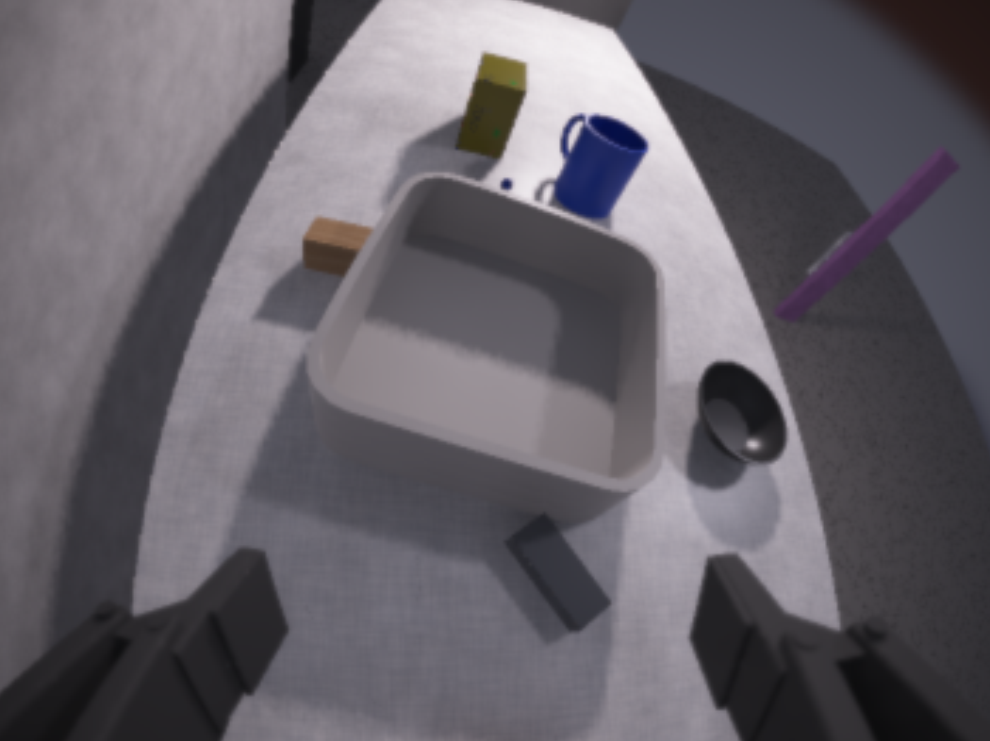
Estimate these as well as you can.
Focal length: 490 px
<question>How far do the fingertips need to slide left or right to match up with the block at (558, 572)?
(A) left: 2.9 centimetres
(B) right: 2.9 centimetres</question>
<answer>(B)</answer>
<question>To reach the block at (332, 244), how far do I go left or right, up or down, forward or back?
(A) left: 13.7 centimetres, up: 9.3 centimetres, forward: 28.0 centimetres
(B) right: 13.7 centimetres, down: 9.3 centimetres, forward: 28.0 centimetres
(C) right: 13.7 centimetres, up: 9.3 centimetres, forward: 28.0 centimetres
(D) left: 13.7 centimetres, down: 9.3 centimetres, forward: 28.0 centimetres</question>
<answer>(A)</answer>
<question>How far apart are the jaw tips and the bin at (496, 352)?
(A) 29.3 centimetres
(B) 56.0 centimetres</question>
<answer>(A)</answer>
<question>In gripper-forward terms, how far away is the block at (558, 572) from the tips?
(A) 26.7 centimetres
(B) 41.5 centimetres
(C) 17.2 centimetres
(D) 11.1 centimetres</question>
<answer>(C)</answer>
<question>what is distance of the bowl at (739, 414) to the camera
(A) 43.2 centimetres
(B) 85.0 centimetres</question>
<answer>(A)</answer>
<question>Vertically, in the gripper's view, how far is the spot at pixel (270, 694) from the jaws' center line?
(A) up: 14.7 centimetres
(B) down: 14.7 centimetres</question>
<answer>(B)</answer>
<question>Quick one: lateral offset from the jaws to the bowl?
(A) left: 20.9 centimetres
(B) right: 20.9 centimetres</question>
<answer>(B)</answer>
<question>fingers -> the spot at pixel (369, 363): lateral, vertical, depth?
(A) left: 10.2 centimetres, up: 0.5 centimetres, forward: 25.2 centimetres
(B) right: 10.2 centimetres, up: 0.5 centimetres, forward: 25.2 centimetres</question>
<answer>(A)</answer>
